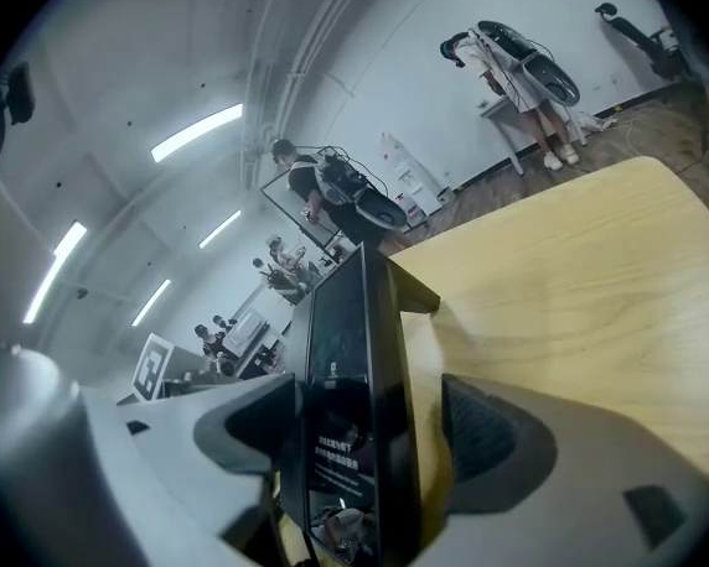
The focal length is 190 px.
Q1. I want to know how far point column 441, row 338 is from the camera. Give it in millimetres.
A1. Roughly 155 millimetres from the viewpoint.

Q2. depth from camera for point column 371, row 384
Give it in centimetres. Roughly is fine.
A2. Close to 8 centimetres.

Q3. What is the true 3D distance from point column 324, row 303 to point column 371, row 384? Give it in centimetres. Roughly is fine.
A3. 8 centimetres

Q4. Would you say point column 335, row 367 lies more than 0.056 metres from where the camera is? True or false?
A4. true

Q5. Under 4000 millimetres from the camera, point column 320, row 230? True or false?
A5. true

